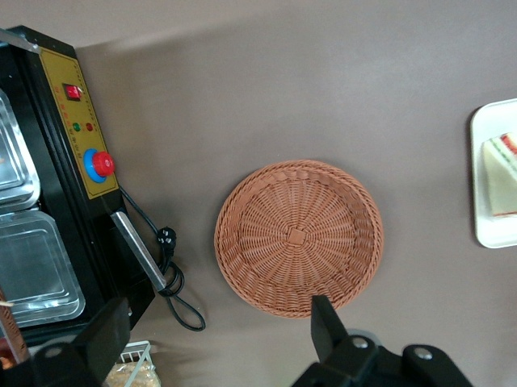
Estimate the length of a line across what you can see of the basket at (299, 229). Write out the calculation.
True span ≈ 28.9 cm
Edges: (217, 258), (380, 217)
Span in pixels = √((380 - 217)² + (258 - 217)²) = 168 px
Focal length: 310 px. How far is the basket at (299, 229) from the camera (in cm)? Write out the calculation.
Depth = focal length × true span / span in pixels = 310 × 28.9 / 168 = 53.3 cm
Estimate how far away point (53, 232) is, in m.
0.484
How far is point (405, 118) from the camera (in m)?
0.544
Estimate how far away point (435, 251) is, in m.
0.595
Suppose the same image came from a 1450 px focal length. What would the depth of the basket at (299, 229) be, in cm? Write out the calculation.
Depth = focal length × true span / span in pixels = 1450 × 28.9 / 168 = 249.4 cm
